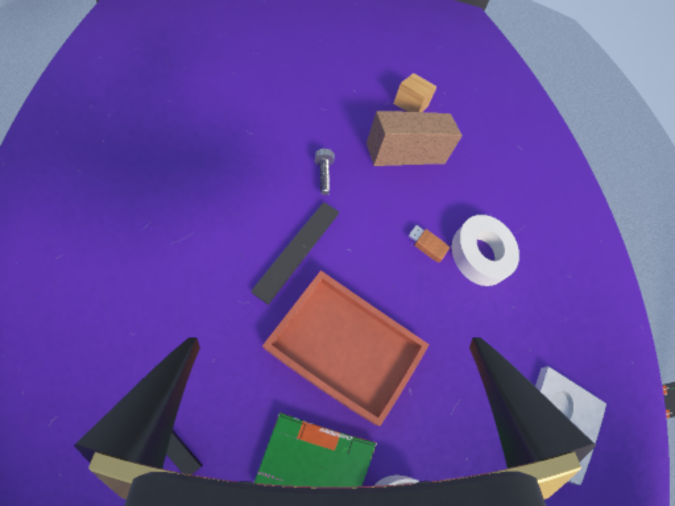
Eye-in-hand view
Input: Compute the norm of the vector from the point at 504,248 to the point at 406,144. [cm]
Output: Around 13.7 cm
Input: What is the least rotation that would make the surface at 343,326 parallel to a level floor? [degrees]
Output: Around 0°
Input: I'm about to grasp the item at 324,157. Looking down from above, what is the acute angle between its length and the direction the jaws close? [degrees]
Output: Around 88°
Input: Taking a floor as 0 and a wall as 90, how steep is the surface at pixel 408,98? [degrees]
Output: Around 90°
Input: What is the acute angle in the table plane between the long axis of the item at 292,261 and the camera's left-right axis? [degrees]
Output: Around 57°
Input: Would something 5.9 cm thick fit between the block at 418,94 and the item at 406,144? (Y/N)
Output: N
